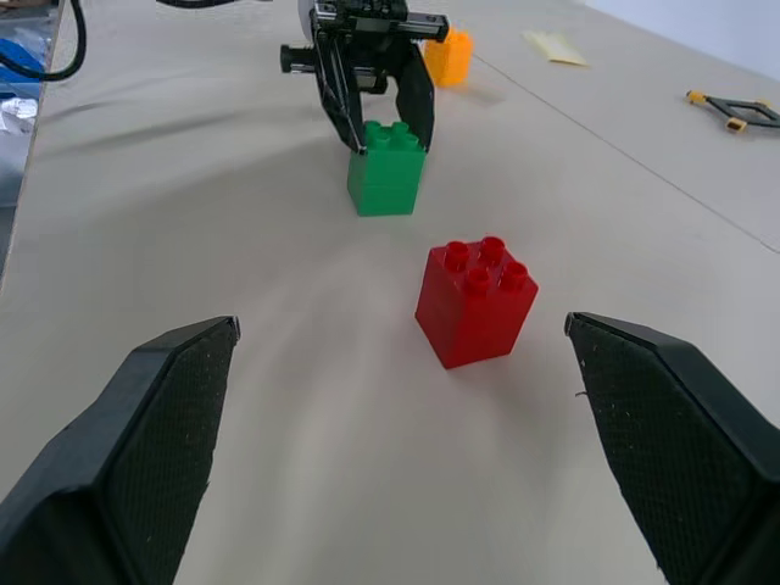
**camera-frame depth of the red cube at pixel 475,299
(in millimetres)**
Maybe 177 mm.

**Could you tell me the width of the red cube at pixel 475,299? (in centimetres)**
Roughly 5.1 cm.

